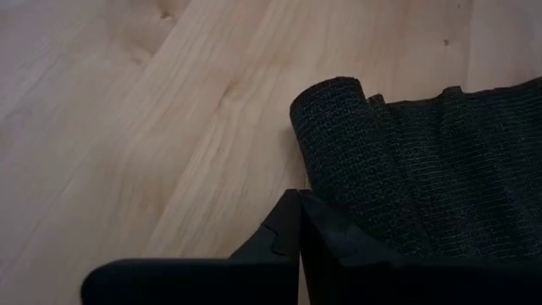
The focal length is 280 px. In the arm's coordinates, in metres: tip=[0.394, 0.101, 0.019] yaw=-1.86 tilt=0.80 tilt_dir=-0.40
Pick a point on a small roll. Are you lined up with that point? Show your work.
Small roll: pixel (339, 127)
Going straight down, the gripper lands at: (290, 214)
Gap right in the picture ≈ 0.019 m
Gap up in the picture ≈ 0.034 m
Picture right, in the arm's axes = (cos(yaw), sin(yaw)) = (cos(-1.86), sin(-1.86)) = (-0.285, -0.958)
Picture up, in the arm's axes = (-sin(yaw), cos(yaw)) = (0.958, -0.285)
Move = gap right × picture right + gap up × picture up = 0.019 × (-0.285, -0.958) + 0.034 × (0.958, -0.285) = (0.027, -0.028) m
New position = tip + move = (0.394, 0.101) + (0.027, -0.028) = (0.421, 0.073) m
Length of the move = √(0.027² + (-0.028)²) = 0.039 m
Lined up (within 0.02 m)? 0.039 ≥ 0.02, so no
